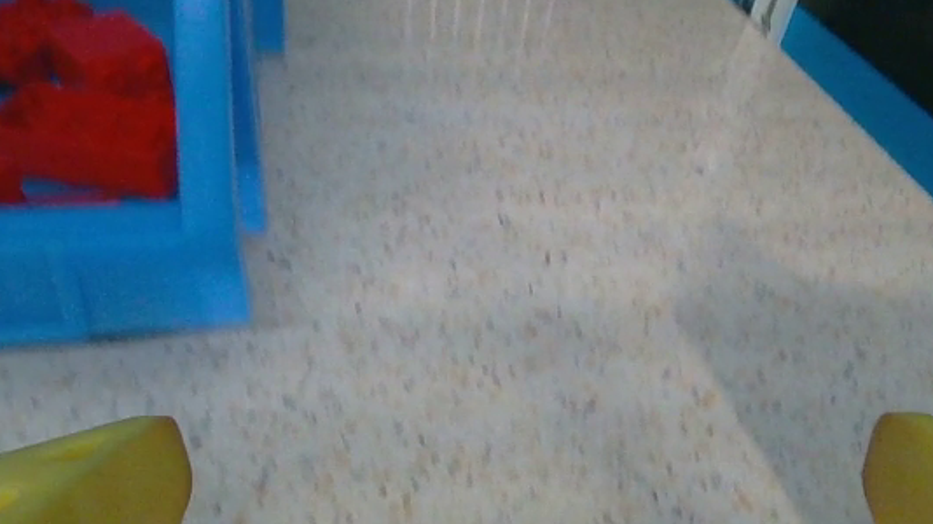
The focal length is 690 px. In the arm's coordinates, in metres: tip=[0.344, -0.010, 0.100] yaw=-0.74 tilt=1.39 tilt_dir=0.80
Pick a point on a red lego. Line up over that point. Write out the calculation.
Red lego: at (82, 138)
Spot straight below the gripper: below the image
Offset right in the image ~ -0.145 m
Offset up in the image ~ 0.147 m
Image right, in the arm's axes = (cos(yaw), sin(yaw)) = (cos(-0.74), sin(-0.74)) = (0.738, -0.674)
Image up, in the arm's axes = (-sin(yaw), cos(yaw)) = (0.674, 0.738)
Move = offset right * image right + offset up * image up = -0.145 * (0.738, -0.674) + 0.147 * (0.674, 0.738) = (-0.008, 0.206) m
Target = tip + move = (0.344, -0.010) + (-0.008, 0.206) = (0.336, 0.196) m
Length of the move = sqrt((-0.008)**2 + 0.206**2) = 0.206 m
Lined up to begin with (within 0.02 m)? 0.206 >= 0.02, so no
